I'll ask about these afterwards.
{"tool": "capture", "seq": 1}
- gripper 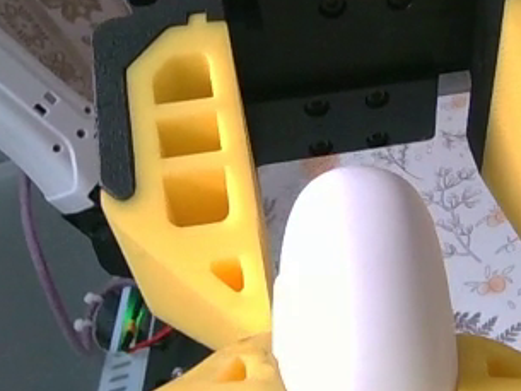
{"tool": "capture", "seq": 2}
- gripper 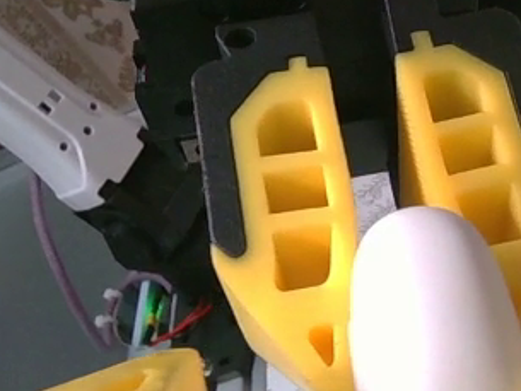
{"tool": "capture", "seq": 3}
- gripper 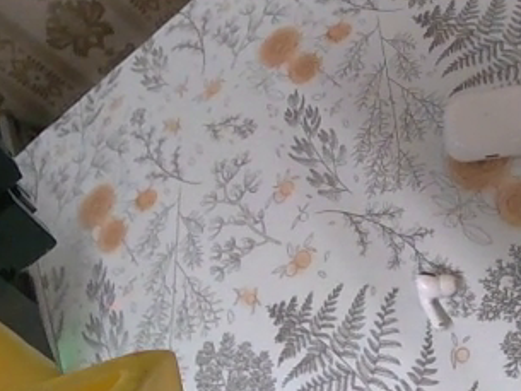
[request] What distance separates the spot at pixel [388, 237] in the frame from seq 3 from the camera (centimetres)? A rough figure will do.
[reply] 41 centimeters.
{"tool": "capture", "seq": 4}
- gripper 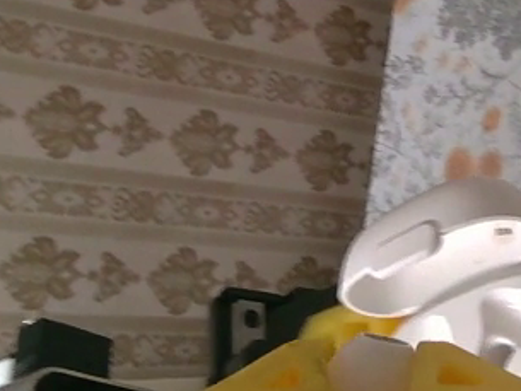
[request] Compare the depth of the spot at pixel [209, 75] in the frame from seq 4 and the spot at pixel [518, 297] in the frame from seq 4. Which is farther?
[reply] The spot at pixel [209, 75] in the frame from seq 4.
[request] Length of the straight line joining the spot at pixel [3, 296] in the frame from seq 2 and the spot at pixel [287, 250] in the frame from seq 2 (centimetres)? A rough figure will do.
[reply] 67 centimeters.
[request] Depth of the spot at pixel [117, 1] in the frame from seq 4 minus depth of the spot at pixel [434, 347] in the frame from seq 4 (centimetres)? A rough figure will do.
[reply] 57 centimeters.
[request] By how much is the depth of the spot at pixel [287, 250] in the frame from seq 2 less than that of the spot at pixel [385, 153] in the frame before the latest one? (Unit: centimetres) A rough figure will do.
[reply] 32 centimeters.
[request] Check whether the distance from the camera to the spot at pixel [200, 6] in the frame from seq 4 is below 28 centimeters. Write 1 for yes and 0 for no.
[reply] 0
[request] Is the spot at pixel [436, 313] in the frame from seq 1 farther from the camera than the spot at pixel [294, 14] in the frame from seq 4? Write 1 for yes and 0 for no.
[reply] 0
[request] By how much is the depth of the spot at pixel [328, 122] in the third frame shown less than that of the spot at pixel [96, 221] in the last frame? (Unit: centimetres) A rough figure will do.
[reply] 19 centimeters.
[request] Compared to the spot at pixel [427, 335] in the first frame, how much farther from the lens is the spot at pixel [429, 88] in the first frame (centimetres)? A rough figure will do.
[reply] 9 centimeters.
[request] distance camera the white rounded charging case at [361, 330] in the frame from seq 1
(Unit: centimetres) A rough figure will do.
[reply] 7 centimeters.
